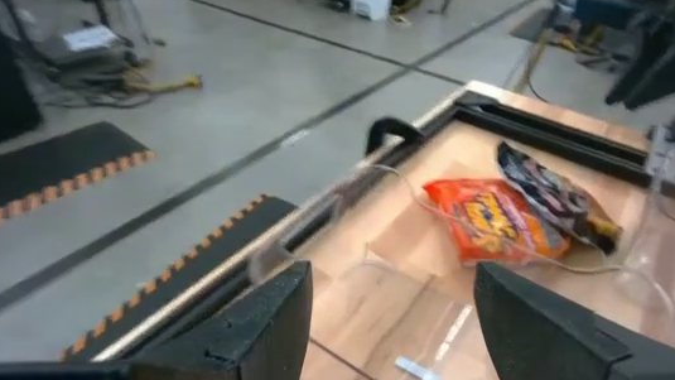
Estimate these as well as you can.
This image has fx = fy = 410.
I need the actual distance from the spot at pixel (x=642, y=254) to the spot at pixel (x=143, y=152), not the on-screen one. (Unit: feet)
6.8

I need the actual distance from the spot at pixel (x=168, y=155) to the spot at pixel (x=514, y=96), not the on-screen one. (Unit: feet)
5.7

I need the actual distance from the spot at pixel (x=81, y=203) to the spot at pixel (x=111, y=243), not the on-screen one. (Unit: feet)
1.0

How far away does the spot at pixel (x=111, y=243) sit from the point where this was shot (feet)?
5.1

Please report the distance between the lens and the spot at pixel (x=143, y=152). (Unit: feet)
6.7

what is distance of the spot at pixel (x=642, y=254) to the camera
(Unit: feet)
1.4

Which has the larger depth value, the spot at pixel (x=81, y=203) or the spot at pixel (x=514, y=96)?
spot at pixel (x=81, y=203)

